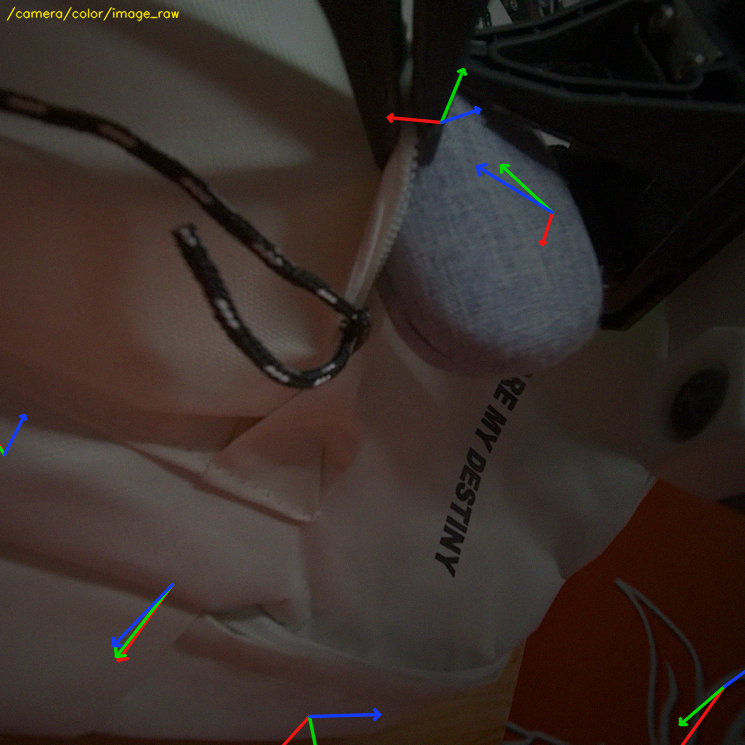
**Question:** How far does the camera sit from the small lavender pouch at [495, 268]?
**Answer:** 0.098 meters

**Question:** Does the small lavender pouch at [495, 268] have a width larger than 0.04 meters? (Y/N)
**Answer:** Y

